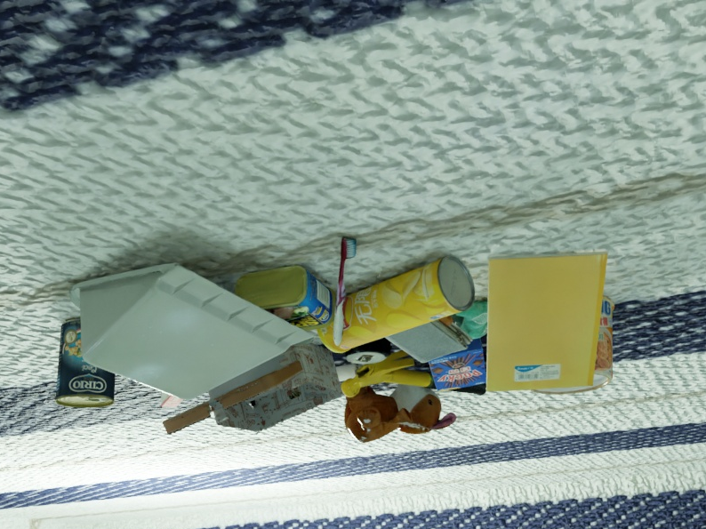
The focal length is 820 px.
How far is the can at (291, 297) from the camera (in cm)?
100.8
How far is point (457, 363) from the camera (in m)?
1.280
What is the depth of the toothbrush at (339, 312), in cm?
97.5
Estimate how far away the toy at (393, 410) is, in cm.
149.1
